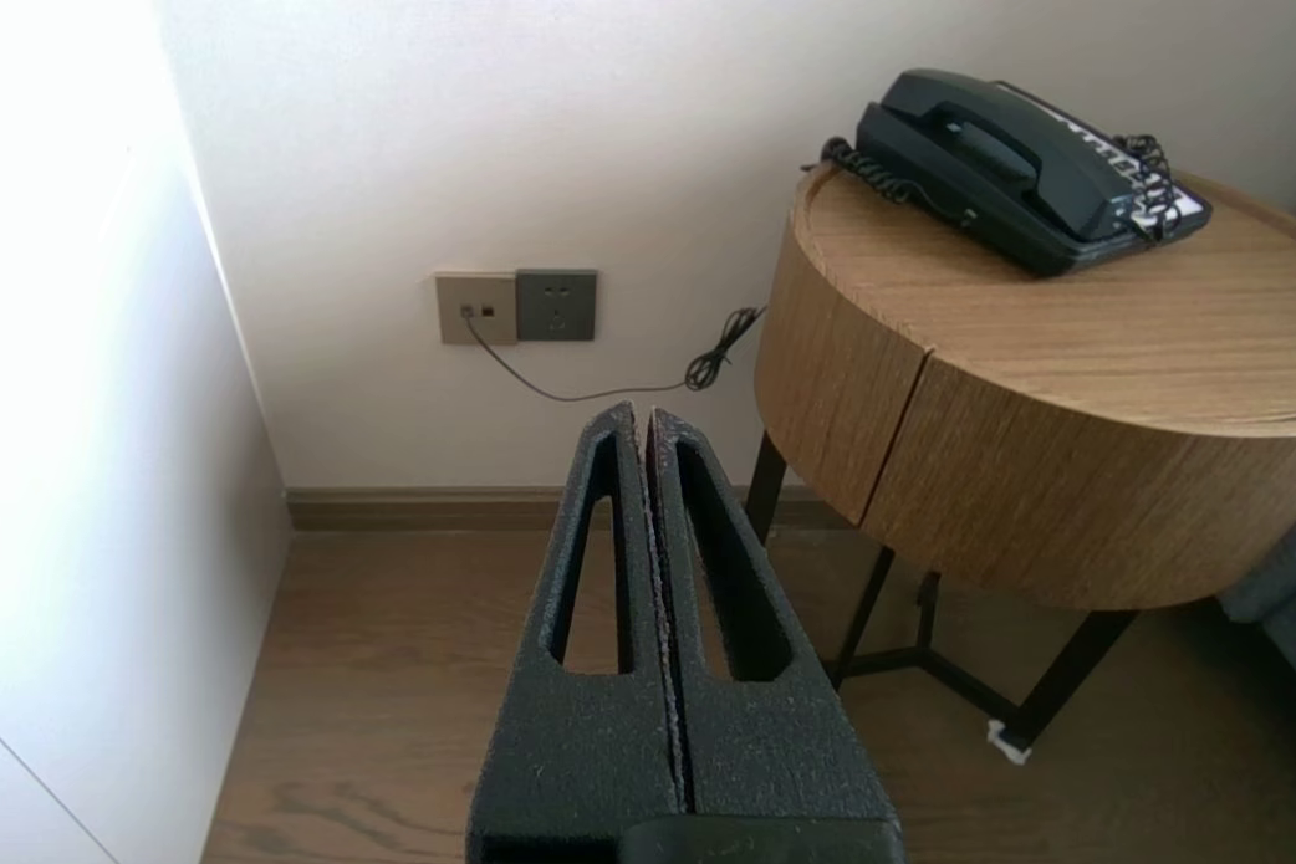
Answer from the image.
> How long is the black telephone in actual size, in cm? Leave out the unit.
24.1
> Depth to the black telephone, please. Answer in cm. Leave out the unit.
53.3
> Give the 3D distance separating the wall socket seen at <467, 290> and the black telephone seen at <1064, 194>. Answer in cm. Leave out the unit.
58.1
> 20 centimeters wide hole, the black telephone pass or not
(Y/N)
Y
